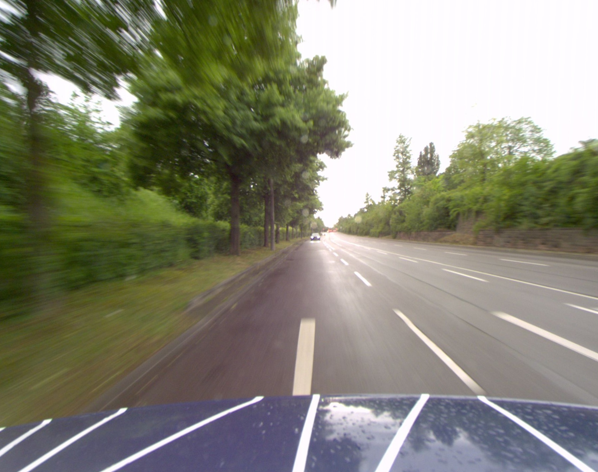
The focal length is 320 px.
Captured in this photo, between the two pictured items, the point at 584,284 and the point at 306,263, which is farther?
the point at 306,263

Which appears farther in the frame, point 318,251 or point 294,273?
point 318,251

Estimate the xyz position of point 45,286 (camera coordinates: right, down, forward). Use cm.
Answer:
(-316, 63, 424)

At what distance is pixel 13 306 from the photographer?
4.67 m

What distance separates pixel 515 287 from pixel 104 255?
997 cm

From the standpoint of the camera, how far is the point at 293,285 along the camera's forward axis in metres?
10.2

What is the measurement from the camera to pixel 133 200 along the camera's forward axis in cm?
2157

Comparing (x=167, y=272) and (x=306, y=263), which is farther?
(x=306, y=263)

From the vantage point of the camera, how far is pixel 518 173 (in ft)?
68.0

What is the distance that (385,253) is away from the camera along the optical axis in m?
23.1

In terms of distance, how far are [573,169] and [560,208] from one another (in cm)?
209

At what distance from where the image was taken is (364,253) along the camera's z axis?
23608 mm

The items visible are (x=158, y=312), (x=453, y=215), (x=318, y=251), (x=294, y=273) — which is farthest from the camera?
(x=453, y=215)

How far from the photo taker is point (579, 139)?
16.8 m

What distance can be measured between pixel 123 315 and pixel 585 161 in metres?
20.6

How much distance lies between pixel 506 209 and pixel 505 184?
1830mm

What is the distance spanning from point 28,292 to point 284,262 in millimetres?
14404

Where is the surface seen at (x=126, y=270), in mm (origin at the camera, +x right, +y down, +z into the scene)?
(-3649, 730, 7116)

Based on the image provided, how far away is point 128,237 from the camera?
7631 millimetres

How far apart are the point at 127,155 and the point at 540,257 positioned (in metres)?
19.5

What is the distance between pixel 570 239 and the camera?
1529 centimetres

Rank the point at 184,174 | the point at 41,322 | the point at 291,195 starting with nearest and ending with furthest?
the point at 41,322
the point at 184,174
the point at 291,195

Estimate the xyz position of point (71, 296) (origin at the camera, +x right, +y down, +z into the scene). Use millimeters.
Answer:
(-3828, 1023, 5691)
